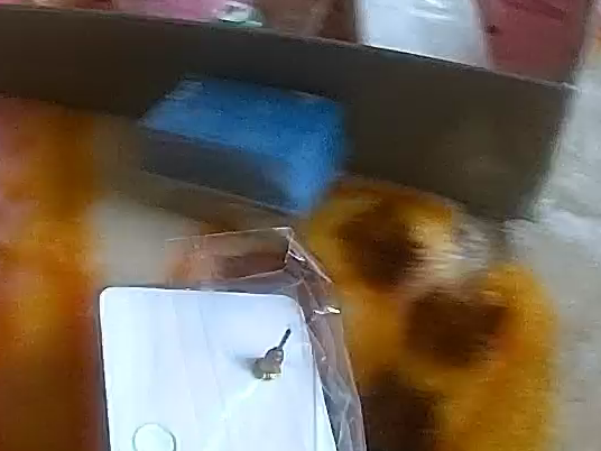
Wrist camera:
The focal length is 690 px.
From the viewpoint of this photo, the small blue box at (264, 145) is 15 cm away.
Taking its longest dimension, the small blue box at (264, 145) measures about 5 cm.
